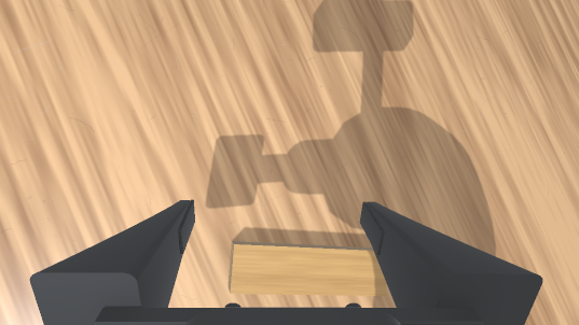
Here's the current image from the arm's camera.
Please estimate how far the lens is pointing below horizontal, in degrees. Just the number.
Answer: 73
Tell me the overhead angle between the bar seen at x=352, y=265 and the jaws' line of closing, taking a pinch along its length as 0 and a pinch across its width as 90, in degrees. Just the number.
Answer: 3
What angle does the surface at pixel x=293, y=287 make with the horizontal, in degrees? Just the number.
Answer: 0
